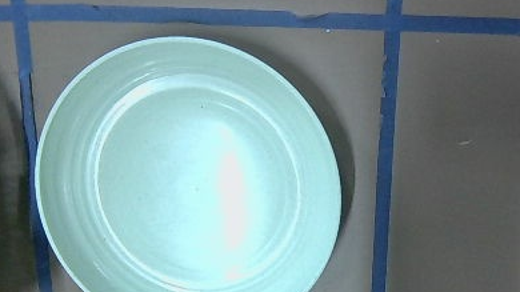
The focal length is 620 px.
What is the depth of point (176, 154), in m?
0.407
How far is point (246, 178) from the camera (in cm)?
40.9
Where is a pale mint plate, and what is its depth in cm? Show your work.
Pixel: (188, 195)
Edges: (36, 188), (339, 188)
Span in the image = 339 - 36 = 303 px
Physical span: about 19.3 cm
Depth = focal length * physical span / span in the image = 620 * 19.3 / 303 = 39.5 cm
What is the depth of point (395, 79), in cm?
39.4
